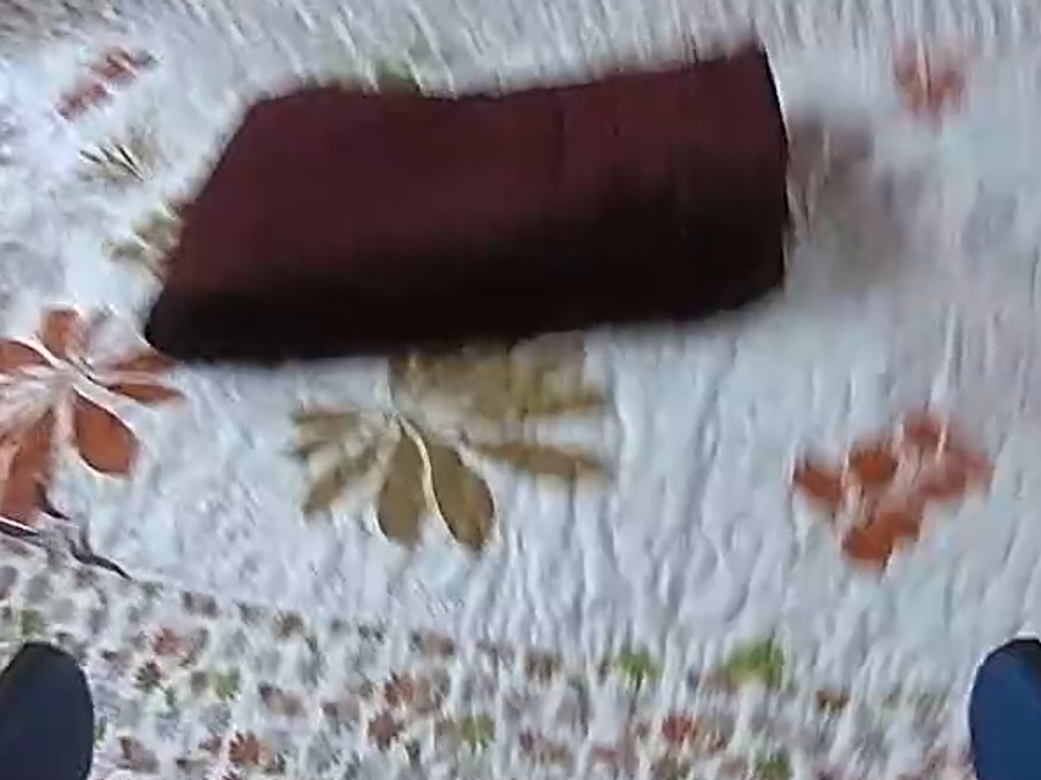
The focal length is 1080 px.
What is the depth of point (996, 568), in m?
0.370
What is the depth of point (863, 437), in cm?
42.5
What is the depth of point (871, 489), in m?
0.406
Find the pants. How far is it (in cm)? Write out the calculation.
Position in the image: (495, 212)
Edge pixels: (171, 241), (788, 184)
Apparent size = sqrt((788 - 171)^2 + (241 - 184)^2) = 620 px
Actual size: about 30.5 cm
Depth = focal length * actual size / apparent size = 1080 * 30.5 / 620 = 53.1 cm
